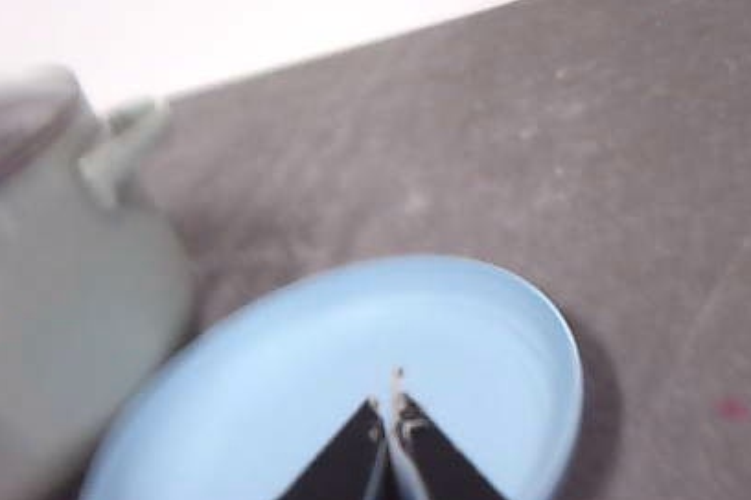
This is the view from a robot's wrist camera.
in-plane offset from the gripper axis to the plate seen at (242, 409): Left: 6.6 centimetres, down: 12.6 centimetres
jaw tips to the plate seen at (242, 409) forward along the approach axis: 20.8 centimetres
